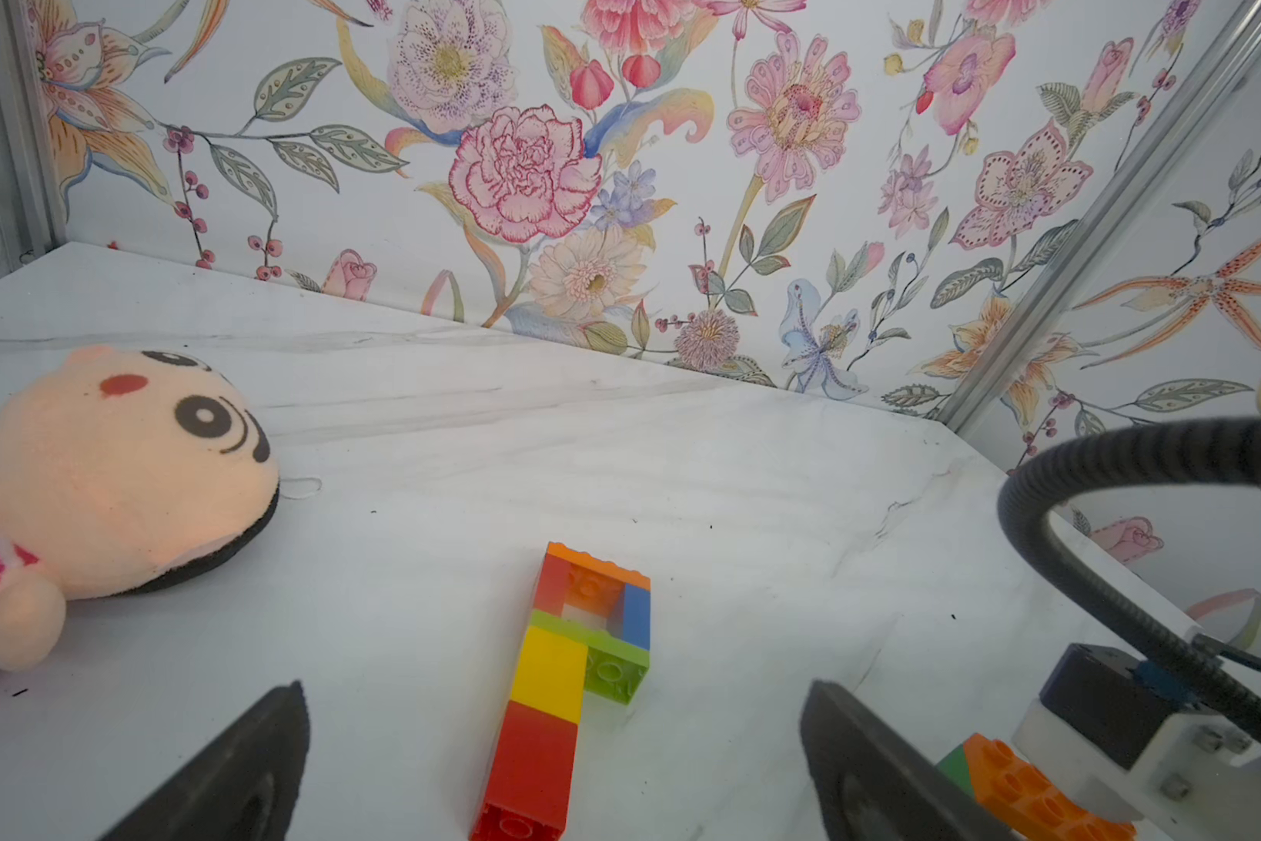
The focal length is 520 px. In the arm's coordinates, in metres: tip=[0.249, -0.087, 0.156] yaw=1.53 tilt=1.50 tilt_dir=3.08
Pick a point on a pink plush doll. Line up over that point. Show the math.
Pink plush doll: pixel (67, 491)
Where the gripper would land: below the image
Gap right in the image ≈ -0.167 m
Gap up in the image ≈ 0.096 m
Image right, in the arm's axes = (cos(yaw), sin(yaw)) = (cos(1.53), sin(1.53)) = (0.041, 0.999)
Image up, in the arm's axes = (-sin(yaw), cos(yaw)) = (-0.999, 0.041)
Move = gap right × image right + gap up × image up = -0.167 × (0.041, 0.999) + 0.096 × (-0.999, 0.041) = (-0.103, -0.163) m
New position = tip + move = (0.249, -0.087) + (-0.103, -0.163) = (0.146, -0.250) m
Length of the move = √((-0.103)² + (-0.163)²) = 0.193 m
Lined up already (within 0.02 m)? 0.193 ≥ 0.02, so no
